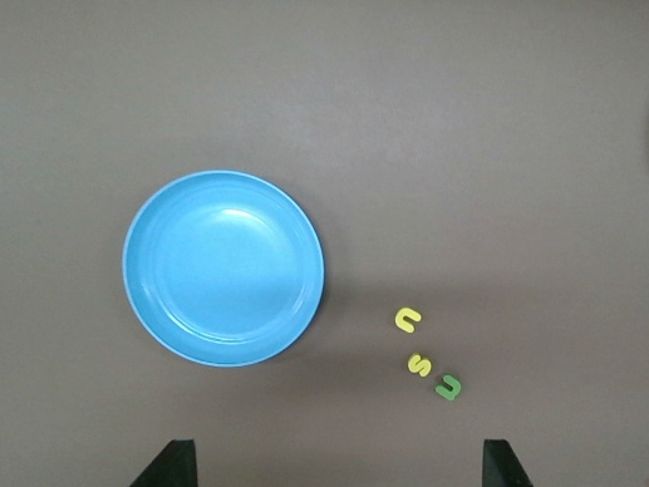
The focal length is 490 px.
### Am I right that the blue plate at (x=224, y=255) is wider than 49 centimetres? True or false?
false

